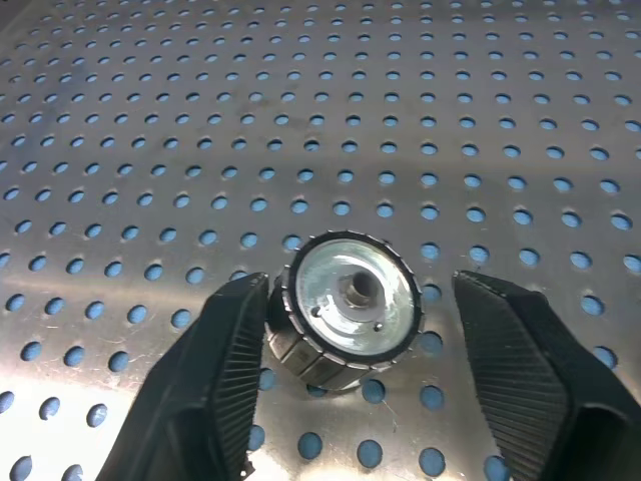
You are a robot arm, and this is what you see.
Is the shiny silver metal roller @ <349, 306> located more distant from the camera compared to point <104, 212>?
no

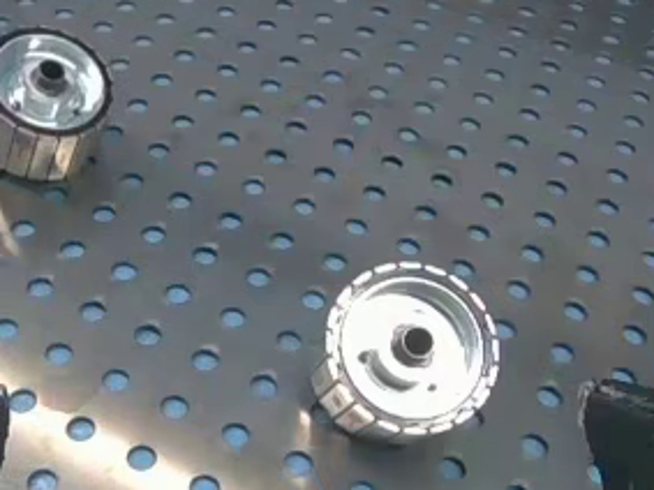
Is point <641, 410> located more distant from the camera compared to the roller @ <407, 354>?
no

